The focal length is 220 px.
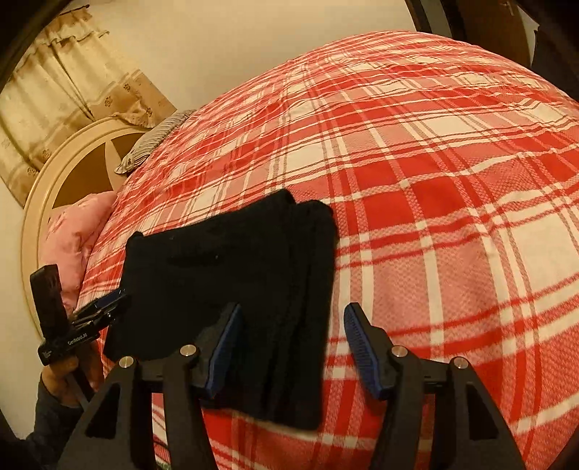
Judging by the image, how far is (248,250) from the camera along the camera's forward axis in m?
0.169

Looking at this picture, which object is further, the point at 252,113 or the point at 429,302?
the point at 252,113

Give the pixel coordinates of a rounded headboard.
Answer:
(65, 169)

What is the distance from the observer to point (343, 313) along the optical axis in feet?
0.398

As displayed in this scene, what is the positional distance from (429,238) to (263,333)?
0.385 ft

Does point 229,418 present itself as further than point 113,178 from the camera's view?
No

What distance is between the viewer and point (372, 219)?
0.473ft

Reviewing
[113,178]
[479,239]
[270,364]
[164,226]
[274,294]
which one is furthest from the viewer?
[113,178]

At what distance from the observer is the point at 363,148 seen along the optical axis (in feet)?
0.639

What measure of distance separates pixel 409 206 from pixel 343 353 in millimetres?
102

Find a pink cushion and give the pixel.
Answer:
(76,234)

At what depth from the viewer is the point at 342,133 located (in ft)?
0.746

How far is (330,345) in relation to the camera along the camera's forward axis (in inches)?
4.56

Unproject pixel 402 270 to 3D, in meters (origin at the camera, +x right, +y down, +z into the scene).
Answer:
(0.063, 0.012, 0.114)

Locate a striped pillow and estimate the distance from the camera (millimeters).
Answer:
(156, 144), 1030 millimeters

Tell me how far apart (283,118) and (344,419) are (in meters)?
0.410

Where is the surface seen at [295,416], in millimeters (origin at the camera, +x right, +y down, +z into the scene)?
(2, 94, 99)

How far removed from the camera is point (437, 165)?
13.9cm

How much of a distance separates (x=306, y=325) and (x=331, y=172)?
0.449ft

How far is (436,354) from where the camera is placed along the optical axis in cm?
8.0
